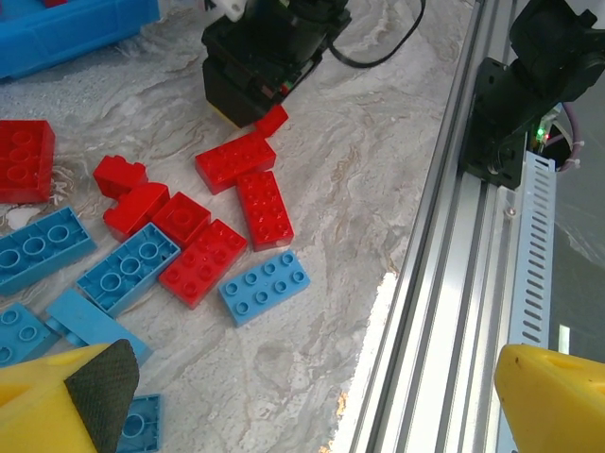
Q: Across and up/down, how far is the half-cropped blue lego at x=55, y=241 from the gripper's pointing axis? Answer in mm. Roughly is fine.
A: 181 left and 49 down
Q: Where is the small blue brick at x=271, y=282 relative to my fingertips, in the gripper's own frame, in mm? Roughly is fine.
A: 30 left, 87 down and 166 forward
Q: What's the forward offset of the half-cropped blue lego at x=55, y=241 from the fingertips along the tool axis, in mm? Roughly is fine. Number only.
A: 158
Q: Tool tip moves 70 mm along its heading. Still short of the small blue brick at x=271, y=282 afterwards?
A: Yes.
